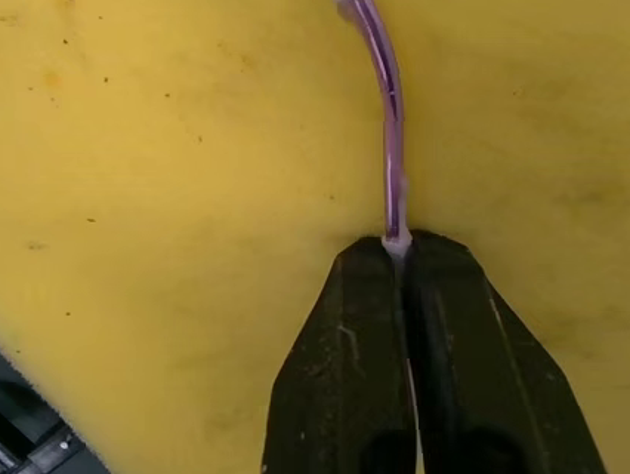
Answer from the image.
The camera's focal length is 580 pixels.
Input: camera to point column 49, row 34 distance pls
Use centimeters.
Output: 8.6
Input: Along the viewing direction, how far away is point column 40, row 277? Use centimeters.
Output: 9.8
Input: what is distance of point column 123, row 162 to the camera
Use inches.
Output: 3.6
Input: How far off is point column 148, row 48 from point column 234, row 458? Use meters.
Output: 0.071
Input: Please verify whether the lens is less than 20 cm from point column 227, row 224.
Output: yes
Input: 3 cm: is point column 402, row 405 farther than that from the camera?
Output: yes
